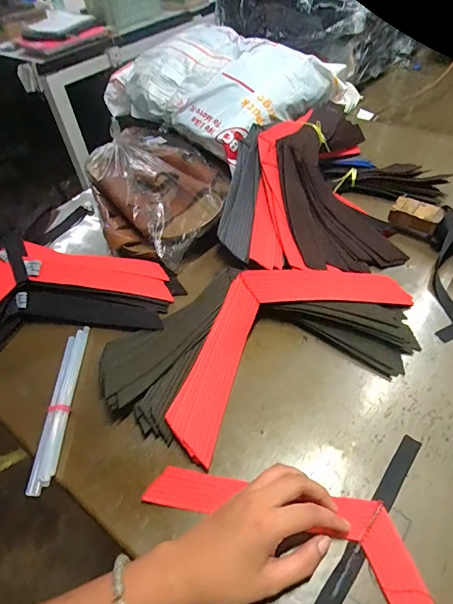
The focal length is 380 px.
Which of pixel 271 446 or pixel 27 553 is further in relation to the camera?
pixel 27 553

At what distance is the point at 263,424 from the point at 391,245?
1.084 feet

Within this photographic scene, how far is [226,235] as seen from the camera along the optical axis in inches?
20.72

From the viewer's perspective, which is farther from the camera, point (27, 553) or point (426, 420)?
point (27, 553)

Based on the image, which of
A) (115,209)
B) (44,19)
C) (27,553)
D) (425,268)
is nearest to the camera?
(425,268)

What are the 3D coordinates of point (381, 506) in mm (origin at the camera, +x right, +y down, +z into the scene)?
(138, 182, 340)

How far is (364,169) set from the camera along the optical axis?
2.110ft

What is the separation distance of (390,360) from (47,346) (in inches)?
16.35

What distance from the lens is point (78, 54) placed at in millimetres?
1220

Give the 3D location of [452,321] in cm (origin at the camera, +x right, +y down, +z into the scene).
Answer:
(27.7, 2.4, 46.9)

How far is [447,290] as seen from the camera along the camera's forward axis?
501 millimetres

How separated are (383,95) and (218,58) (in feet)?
2.26

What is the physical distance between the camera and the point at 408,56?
3.420ft

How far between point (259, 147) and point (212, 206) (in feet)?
0.34

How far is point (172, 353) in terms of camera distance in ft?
1.45

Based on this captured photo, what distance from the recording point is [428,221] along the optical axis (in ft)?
1.74

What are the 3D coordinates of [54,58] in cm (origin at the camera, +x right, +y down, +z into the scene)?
(-52.3, -74.4, 116.6)

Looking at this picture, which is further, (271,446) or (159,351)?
(159,351)

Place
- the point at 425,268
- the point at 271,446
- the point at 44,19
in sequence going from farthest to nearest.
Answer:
the point at 44,19 → the point at 425,268 → the point at 271,446

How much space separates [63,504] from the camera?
3.296 feet

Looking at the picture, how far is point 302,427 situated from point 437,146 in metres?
0.65

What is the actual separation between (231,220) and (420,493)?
1.262 feet

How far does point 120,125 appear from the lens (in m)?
0.67
